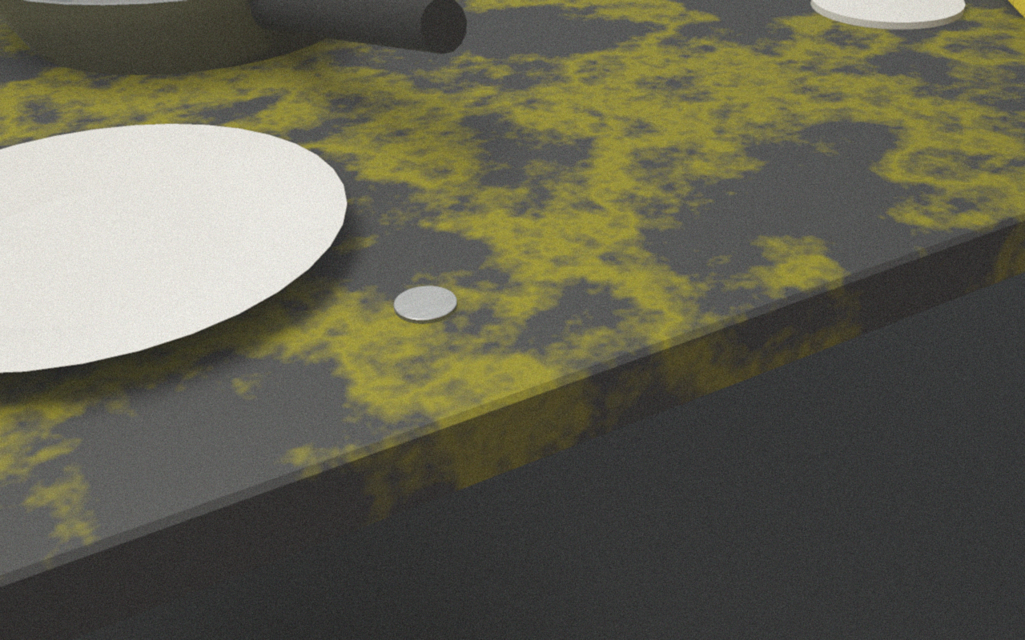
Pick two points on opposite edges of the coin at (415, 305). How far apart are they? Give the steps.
Physical size ≈ 2.2 cm
Edges: (394, 305), (456, 305)
Size in the image = 456 − 394 = 62 px
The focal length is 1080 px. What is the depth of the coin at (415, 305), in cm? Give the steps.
Distance from the camera = focal length × physical size / size in the image = 1080 × 2.2 / 62 = 38.3 cm
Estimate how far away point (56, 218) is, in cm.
43.1
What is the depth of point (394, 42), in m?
0.449
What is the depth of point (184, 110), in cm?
53.6
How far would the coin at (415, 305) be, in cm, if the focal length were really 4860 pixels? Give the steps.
Distance from the camera = focal length × physical size / size in the image = 4860 × 2.2 / 62 = 172.5 cm
